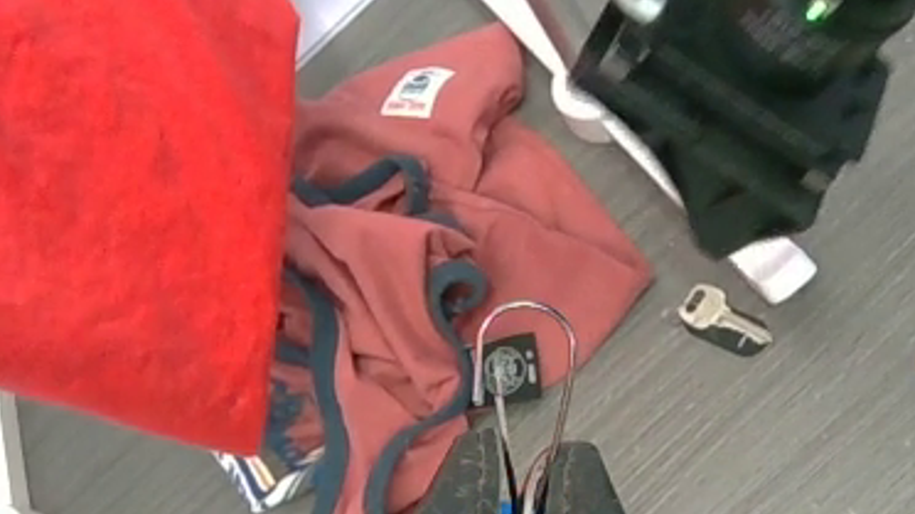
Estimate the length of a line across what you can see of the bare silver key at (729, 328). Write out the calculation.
Actual size ≈ 5.1 cm
Endpoints: (687, 296), (759, 352)
Size in pixels = √((759 - 687)² + (352 - 296)²) = 91 px
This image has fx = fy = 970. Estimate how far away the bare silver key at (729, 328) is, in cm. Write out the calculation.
Depth = focal length · actual size / size in pixels = 970 · 5.1 / 91 = 54.4 cm
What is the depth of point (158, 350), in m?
0.40
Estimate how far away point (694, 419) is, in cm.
50.8
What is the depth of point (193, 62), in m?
0.43
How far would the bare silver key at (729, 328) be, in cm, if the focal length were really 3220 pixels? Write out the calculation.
Depth = focal length · actual size / size in pixels = 3220 · 5.1 / 91 = 180.5 cm
